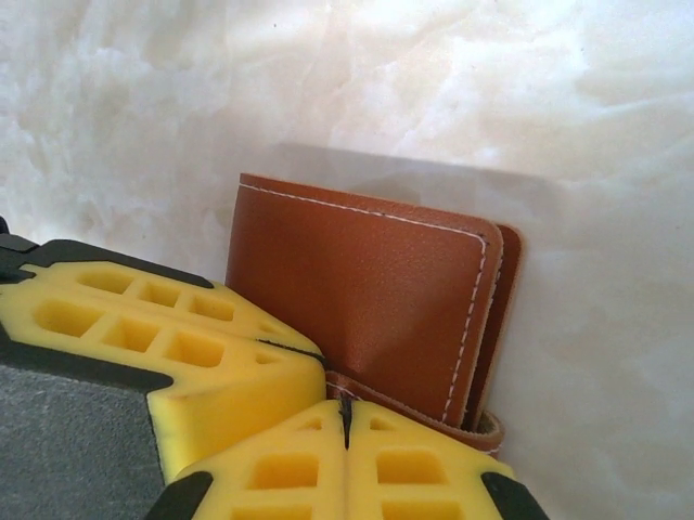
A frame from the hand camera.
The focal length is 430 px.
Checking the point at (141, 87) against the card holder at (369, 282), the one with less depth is the card holder at (369, 282).
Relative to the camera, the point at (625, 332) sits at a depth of 3 inches.
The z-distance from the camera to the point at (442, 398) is 3 inches.
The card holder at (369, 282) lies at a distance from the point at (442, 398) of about 1 inch.
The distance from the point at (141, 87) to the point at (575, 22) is 6 inches.
